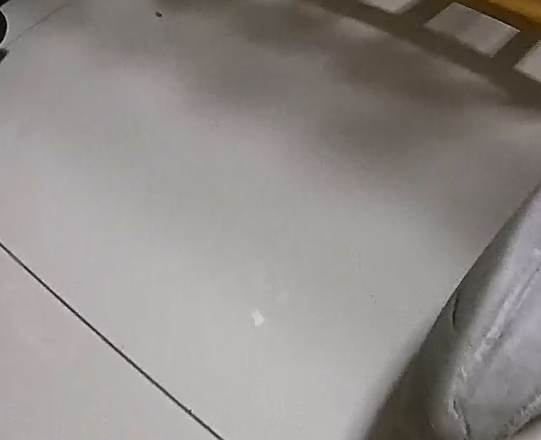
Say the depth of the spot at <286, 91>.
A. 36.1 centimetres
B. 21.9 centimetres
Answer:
A.
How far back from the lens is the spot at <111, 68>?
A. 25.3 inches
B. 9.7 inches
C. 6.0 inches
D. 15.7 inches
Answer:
D.
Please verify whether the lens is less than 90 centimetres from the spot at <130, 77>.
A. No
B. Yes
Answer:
B.
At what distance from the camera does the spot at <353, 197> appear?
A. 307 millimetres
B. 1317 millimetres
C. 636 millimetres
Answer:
A.
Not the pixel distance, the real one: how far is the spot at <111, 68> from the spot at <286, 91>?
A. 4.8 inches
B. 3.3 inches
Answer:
A.
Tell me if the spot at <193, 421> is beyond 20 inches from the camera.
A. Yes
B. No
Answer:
B.
